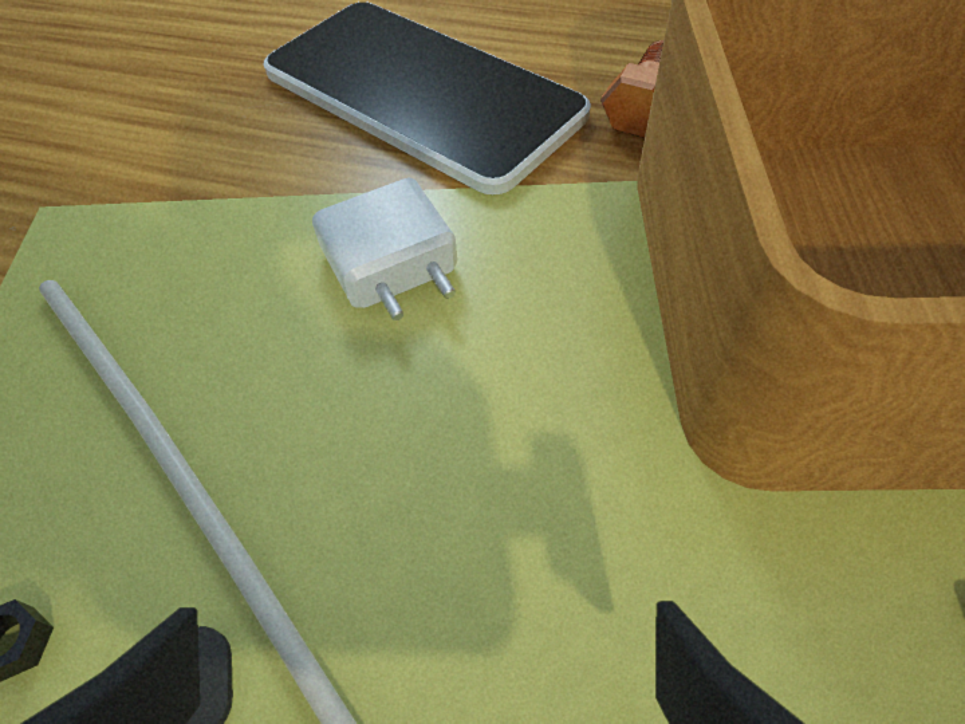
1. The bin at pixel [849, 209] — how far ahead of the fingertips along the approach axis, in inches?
4.5 inches.
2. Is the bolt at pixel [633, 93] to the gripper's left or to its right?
Right.
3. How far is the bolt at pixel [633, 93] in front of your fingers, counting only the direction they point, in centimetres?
13.5 centimetres.
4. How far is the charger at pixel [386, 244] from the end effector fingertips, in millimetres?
133 millimetres.
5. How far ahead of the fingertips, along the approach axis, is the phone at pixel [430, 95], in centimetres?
15.9 centimetres.
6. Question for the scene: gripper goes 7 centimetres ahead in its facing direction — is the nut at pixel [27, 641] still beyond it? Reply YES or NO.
NO.
